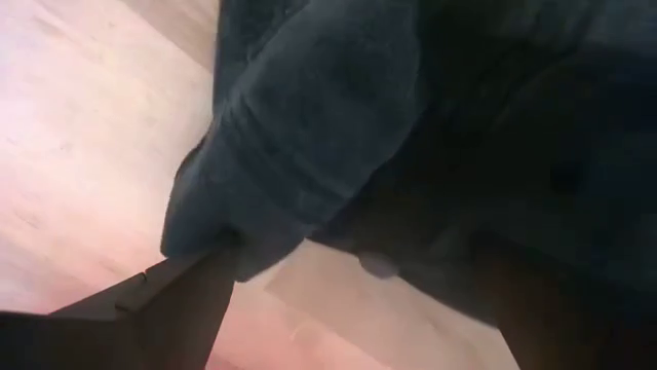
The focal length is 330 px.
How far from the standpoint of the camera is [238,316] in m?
0.160

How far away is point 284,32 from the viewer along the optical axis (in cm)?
10.5

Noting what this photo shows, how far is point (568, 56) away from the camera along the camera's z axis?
0.126 metres

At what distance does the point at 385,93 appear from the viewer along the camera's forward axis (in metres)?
0.106

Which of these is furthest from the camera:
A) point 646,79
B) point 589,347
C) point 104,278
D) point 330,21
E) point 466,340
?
point 466,340

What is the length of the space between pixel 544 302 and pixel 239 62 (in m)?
0.118

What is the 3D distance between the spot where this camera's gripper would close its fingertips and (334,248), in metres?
0.045

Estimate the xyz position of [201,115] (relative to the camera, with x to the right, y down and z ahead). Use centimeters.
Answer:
(-4.9, -2.8, 13.1)

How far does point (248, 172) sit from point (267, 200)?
1.1cm

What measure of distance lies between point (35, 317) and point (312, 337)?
144 millimetres

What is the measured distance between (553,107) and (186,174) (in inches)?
5.75

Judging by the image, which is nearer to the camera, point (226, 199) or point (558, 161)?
point (226, 199)

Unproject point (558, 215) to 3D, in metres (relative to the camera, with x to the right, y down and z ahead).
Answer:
(0.104, 0.012, 0.147)

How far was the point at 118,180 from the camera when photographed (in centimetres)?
13.7

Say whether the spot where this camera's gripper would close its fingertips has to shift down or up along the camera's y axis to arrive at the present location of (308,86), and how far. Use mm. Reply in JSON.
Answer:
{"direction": "up", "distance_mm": 49}

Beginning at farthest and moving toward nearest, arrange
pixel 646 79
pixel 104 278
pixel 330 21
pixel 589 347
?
pixel 104 278, pixel 646 79, pixel 330 21, pixel 589 347

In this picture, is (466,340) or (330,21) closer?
(330,21)

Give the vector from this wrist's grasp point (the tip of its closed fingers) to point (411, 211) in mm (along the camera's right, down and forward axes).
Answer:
(27, -8, 35)

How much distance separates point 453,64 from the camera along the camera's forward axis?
12.8 cm

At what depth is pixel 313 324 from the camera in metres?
0.165

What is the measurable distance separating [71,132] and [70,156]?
0.40 inches

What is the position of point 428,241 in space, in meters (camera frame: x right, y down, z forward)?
(0.046, 0.024, 0.147)

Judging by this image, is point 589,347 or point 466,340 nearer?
point 589,347

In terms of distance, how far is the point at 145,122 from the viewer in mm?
131

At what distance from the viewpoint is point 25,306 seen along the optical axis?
0.151 metres

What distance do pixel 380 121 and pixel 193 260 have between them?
0.069 m

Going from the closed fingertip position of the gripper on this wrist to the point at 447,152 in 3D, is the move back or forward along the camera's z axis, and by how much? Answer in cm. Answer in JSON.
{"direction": "forward", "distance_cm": 2.9}
